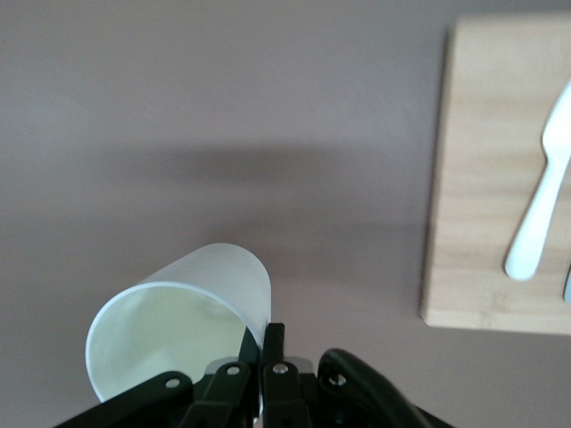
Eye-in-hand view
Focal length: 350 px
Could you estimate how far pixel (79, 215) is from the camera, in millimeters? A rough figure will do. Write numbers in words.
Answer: Three hundred fourteen millimetres
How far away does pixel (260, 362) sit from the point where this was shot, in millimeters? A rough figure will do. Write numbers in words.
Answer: One hundred twenty-eight millimetres
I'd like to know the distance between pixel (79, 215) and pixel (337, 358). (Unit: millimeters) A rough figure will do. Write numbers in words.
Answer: Two hundred ninety-one millimetres
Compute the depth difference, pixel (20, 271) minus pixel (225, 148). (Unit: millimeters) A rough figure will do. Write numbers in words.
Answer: Forty-five millimetres
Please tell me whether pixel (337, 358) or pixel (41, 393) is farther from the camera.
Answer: Pixel (41, 393)
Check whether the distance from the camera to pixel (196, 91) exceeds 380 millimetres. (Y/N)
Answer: N
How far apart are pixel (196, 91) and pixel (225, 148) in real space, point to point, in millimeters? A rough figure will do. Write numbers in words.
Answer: Fifty-one millimetres
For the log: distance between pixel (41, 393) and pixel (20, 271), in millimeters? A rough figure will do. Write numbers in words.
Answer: One hundred thirty-eight millimetres
